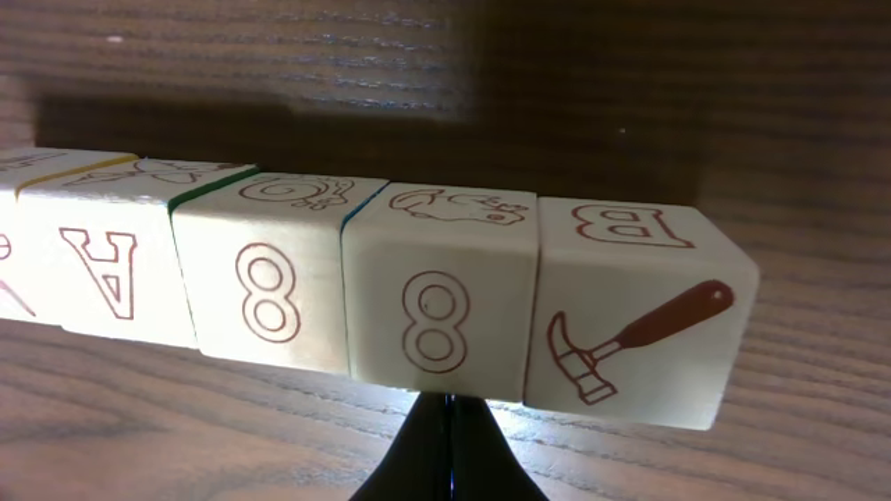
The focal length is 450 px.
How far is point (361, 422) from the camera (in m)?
0.123
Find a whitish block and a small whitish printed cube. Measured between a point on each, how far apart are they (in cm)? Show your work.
Whitish block: at (98, 210), depth ≈ 7.5 cm
Small whitish printed cube: at (648, 280), depth ≈ 6.2 cm
Offset across the image ≈ 8.7 cm
Depth offset = 7.5 − 6.2 = 1.3 cm
Straight-line distance = √(offset across the image² + depth offset²) = √(8.7² + 1.3²) = 8.8 cm
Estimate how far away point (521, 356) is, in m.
0.070
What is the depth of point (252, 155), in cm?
9.9
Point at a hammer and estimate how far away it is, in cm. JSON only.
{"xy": [706, 298], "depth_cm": 6.2}
